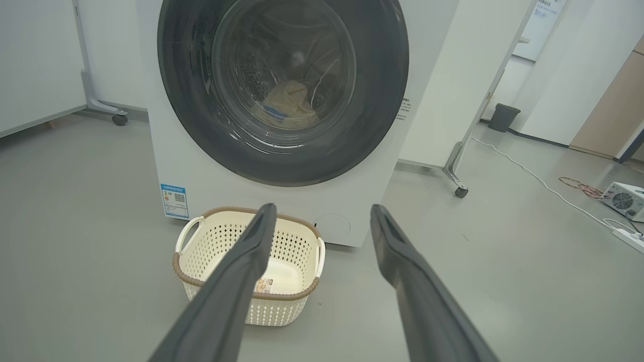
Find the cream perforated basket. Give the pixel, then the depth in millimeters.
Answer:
(201, 261), 544 millimeters

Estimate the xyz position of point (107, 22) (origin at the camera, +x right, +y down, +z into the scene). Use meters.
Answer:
(-0.845, -0.610, 0.926)

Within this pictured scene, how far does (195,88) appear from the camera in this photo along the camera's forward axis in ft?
1.616

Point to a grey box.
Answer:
(624, 200)

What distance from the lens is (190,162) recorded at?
0.579m

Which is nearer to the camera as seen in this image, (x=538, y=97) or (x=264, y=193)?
(x=264, y=193)

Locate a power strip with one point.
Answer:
[626, 234]

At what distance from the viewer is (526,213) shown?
1.189 m

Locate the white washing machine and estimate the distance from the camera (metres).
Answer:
[201, 166], 0.584 metres

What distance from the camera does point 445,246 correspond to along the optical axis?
2.783 feet

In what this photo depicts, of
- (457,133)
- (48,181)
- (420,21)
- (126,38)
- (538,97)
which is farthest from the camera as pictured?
(538,97)

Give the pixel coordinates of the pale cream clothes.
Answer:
(292, 103)

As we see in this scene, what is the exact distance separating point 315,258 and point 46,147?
111.8 centimetres

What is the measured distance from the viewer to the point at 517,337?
585mm

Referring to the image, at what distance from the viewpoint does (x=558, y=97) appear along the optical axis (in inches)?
110.82

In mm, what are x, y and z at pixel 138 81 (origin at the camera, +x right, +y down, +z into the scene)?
(-787, -408, 1037)

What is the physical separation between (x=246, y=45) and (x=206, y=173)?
1.002ft

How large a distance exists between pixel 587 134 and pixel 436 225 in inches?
148.26

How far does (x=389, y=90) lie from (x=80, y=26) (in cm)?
128.1

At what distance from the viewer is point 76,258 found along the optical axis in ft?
1.764

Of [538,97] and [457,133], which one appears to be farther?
[538,97]

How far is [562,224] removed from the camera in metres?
1.168
